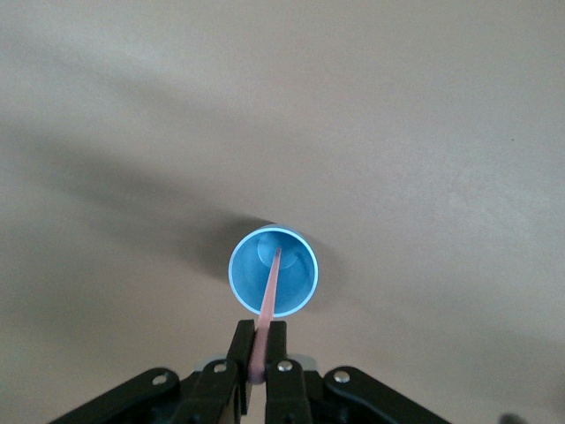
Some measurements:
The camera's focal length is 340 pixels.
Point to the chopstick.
(269, 296)
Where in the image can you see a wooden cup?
Wooden cup not found.
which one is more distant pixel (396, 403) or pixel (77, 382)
Pixel (77, 382).
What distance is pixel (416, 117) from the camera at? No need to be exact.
Approx. 38cm.
